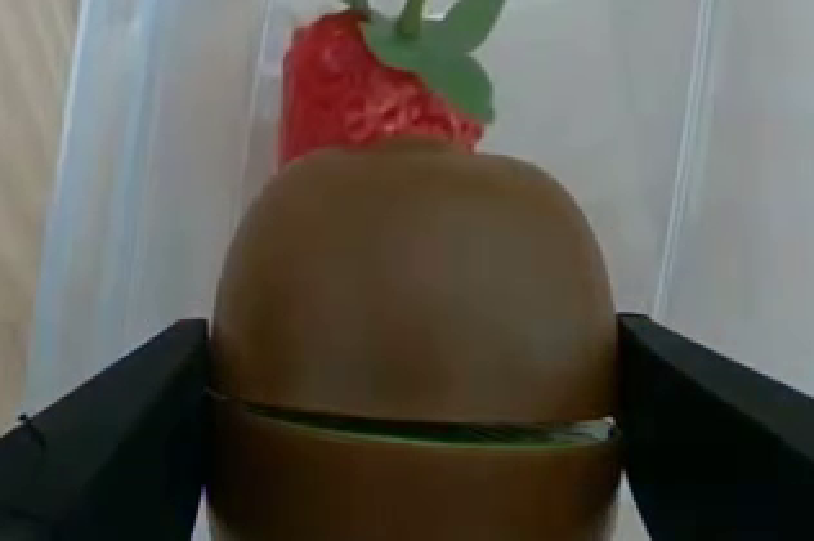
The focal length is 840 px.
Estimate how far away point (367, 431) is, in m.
0.087
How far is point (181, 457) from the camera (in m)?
0.086
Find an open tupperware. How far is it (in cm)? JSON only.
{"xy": [101, 132], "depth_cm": 14.4}
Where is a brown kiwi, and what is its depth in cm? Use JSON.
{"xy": [410, 297], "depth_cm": 8.9}
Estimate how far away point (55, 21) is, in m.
0.143
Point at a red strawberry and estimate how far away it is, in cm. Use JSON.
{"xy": [372, 83], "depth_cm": 12.2}
